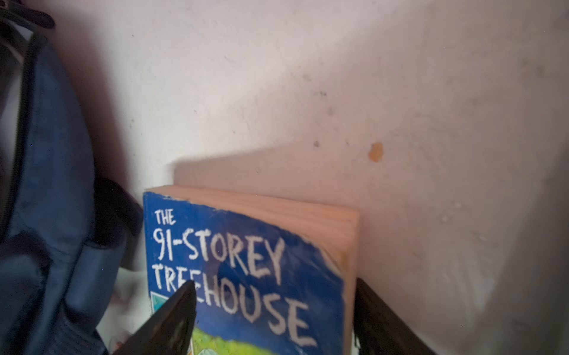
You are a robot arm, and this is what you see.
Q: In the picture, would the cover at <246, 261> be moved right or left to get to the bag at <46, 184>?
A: Left.
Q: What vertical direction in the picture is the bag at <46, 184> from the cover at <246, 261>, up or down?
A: Up.
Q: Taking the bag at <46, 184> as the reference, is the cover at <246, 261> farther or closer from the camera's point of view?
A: Closer.
